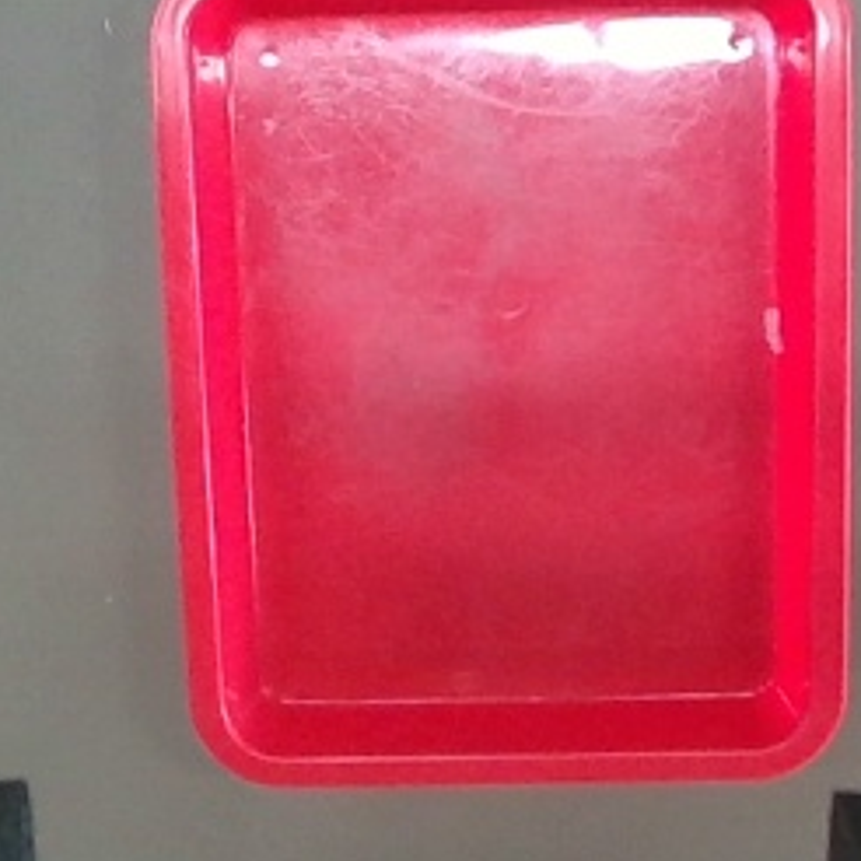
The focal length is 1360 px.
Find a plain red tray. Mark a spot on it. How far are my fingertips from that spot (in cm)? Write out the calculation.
Where the fingertips would meet: pixel (444, 820), depth ~ 16.4 cm
Plain red tray: pixel (505, 201), depth ~ 54.9 cm
Ahead = object depth - fingertip depth = 54.9 - 16.4 = 38.5 cm
Right of the fingertips ~ -0.1 cm
Down from the fingertips ~ -11.1 cm
Total distance = sqrt(ahead**2 + right**2 + down**2) = sqrt(38.5**2 + (-0.1)**2 + (-11.1)**2) = 40.1 cm
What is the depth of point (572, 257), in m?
0.551
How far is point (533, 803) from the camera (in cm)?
58.2
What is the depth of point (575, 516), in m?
0.565
